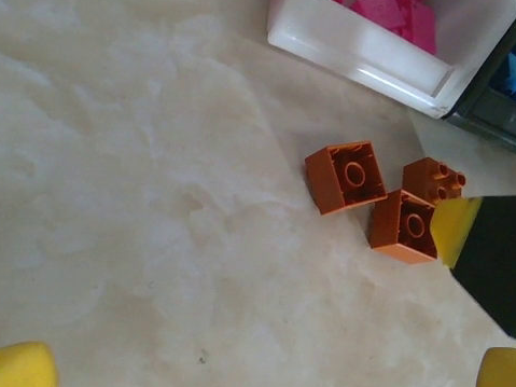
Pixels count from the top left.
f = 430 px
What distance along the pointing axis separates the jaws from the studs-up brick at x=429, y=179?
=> about 0.164 m
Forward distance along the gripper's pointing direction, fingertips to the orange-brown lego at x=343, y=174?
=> about 0.130 m
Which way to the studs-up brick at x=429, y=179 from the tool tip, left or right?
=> right
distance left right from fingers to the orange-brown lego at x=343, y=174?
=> 0.038 m right
